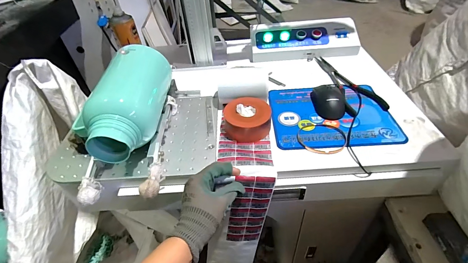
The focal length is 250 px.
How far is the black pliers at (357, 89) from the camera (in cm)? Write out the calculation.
Edge pixels: (313, 58), (389, 108)
True span across the view ~ 22.9 cm
Span in pixels = sqrt((389 - 313)**2 + (108 - 58)**2) = 91 px
Depth = focal length * true span / span in pixels = 250 * 22.9 / 91 = 62.9 cm
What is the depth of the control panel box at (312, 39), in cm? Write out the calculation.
Edge pixels: (250, 42), (358, 35)
True span across the view ~ 32.4 cm
Span in pixels = sqrt((358 - 250)**2 + (42 - 35)**2) = 108 px
Depth = focal length * true span / span in pixels = 250 * 32.4 / 108 = 75.0 cm
